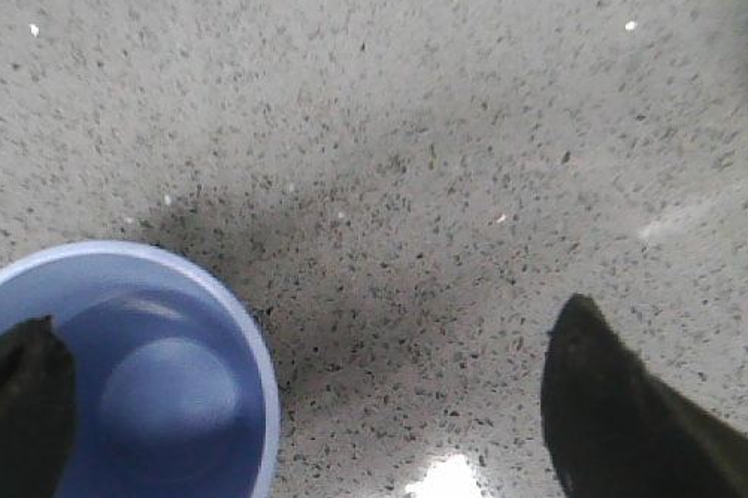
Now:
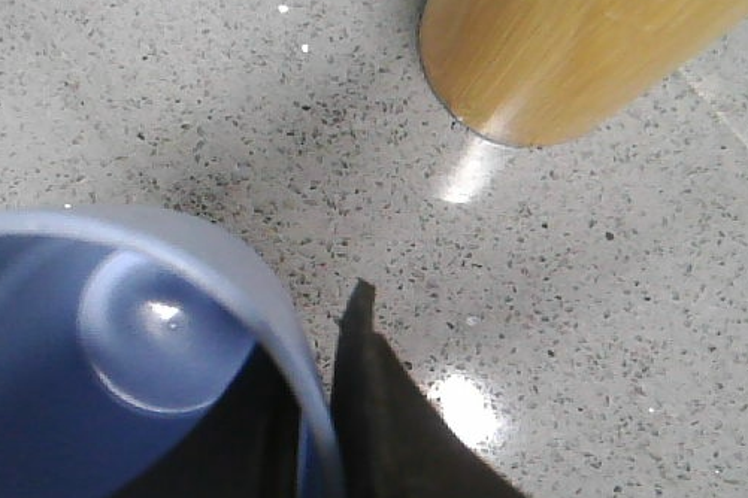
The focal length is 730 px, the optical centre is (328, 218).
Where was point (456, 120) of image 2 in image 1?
out of view
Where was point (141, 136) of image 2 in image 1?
[486, 106]
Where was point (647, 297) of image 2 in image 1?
out of view
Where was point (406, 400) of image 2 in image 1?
on the gripper
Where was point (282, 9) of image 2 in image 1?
[635, 25]
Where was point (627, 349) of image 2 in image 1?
out of view
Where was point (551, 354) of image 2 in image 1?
out of view
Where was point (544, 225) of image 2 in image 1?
out of view
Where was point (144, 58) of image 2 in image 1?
[501, 38]
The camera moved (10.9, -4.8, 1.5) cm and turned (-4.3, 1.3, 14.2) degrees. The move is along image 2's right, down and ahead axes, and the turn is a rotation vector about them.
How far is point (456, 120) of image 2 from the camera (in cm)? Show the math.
Same point in image 1: out of view, so can't triangulate
Depth ≈ 26.9 cm
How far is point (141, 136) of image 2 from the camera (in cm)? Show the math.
Same point in image 1: (486, 106)
Lens distortion: small
Without the rotation = (486, 106) rotated by (4.3, -1.3, -14.2) degrees = (432, 16)
Disparity in x = 432 - 141 = 291 px
Pixels from centre = 432 - 328 = 104 px
Depth = (focal length · move right - pixels from centre · move ahead) / disparity = (730 · 10.9 - 104 · 1.5) / 291 = (7957 - 156) / 291 = 7801 / 291 = 26.8 cm
